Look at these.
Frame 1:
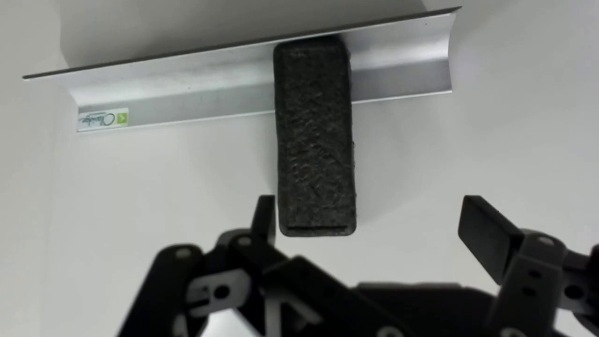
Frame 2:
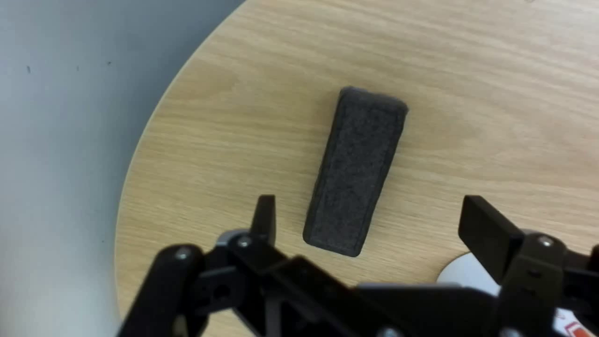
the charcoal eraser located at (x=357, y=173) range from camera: 0.264 m
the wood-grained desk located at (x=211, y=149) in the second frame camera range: 0.308 m
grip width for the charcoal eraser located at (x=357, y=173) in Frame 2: 0.050 m
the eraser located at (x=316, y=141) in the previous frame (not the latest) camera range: 0.219 m
